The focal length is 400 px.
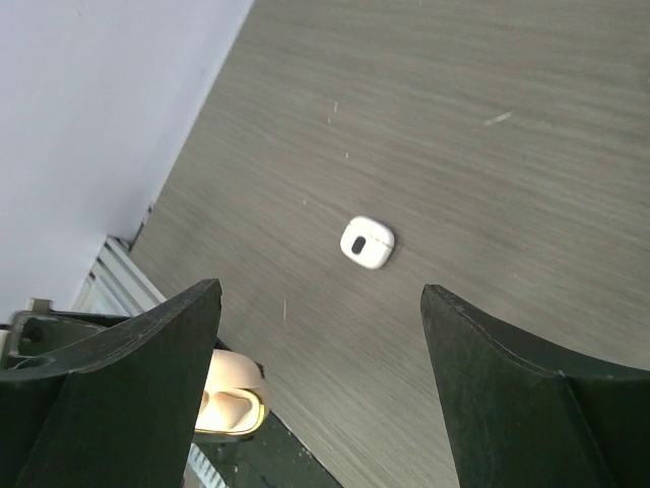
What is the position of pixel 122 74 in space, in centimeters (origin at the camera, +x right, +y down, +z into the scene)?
(-29.6, -24.4, 57.1)

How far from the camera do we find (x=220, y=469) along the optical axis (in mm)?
450

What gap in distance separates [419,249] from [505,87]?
0.170 metres

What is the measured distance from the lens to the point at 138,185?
2.189 ft

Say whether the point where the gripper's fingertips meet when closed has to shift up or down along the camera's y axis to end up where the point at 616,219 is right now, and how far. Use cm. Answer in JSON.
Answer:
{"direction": "up", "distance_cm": 3.7}

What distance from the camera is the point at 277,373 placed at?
43.9 centimetres

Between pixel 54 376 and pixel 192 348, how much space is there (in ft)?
0.196

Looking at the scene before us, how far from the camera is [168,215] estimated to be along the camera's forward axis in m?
0.600

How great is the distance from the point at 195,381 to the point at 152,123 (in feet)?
2.010

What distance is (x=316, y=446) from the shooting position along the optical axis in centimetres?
39.7

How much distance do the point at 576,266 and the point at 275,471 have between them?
348mm

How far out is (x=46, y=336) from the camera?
0.639ft

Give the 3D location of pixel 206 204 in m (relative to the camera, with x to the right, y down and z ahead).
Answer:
(-0.168, -0.054, 0.555)

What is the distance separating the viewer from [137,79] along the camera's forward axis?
58.8 cm

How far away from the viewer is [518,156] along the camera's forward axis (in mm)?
349

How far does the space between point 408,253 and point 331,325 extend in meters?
0.110

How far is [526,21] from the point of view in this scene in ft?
1.208

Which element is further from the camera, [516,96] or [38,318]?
[516,96]

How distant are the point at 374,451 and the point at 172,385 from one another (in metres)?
0.317

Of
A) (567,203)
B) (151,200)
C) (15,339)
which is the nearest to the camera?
(15,339)

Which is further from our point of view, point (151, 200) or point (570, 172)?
point (151, 200)

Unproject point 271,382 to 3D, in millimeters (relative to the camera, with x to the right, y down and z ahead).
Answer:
(-61, 154, 440)

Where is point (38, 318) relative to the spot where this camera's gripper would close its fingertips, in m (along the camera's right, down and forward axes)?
(-0.139, 0.019, 0.045)

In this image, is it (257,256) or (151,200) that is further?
(151,200)

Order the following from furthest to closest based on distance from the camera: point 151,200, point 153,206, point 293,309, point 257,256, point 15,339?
1. point 151,200
2. point 153,206
3. point 257,256
4. point 293,309
5. point 15,339

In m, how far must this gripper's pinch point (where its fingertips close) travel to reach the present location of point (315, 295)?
0.286

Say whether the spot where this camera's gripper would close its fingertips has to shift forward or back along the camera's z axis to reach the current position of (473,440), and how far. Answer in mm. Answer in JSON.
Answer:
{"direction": "back", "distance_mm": 54}
